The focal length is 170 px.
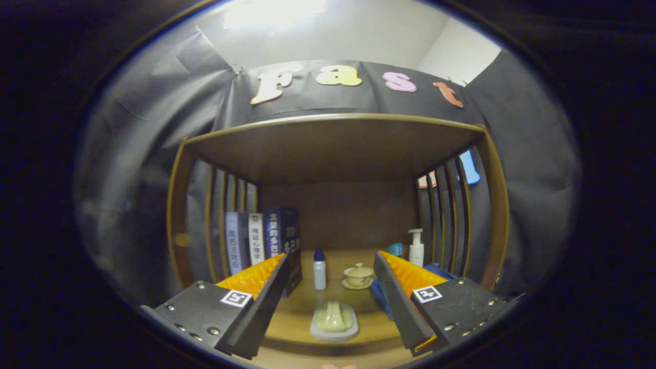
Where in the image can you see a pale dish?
(334, 320)

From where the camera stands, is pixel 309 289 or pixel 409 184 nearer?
pixel 309 289

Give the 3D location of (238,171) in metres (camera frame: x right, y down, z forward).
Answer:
(-0.244, -0.057, 0.384)

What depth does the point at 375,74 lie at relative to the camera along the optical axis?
671 mm

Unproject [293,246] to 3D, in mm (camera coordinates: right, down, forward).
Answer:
(-104, 171, 426)

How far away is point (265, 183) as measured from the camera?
0.517 m

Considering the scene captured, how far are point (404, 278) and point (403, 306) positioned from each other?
0.032 metres

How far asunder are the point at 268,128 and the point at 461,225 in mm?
436

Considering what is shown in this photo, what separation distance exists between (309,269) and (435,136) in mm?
523

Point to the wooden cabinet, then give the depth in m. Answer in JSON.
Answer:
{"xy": [333, 148], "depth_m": 0.292}

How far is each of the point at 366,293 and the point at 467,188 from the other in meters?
0.378

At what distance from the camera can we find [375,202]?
0.521 m

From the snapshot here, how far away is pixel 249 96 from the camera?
65.3 centimetres

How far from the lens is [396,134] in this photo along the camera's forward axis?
239mm

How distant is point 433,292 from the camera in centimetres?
6.1

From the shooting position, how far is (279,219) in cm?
36.0

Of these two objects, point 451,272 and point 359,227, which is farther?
point 359,227

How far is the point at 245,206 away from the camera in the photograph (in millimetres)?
440
